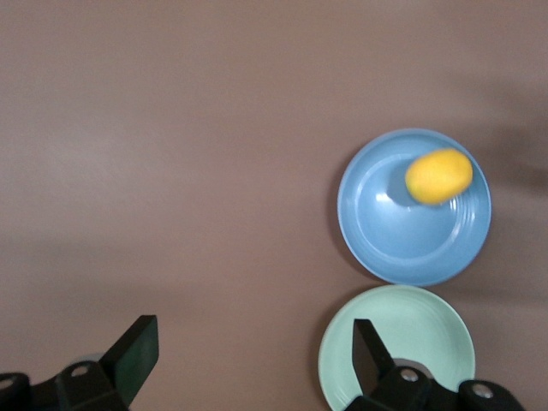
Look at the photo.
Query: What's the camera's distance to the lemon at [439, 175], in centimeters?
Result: Approx. 34.5 cm.
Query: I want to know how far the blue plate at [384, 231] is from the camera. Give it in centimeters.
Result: Approx. 42.7 cm.
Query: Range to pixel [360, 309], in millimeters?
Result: Approx. 419 mm.
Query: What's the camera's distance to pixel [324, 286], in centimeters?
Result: Approx. 43.5 cm.
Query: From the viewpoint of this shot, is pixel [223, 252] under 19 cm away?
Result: No.
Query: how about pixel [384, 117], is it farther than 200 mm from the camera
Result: Yes.
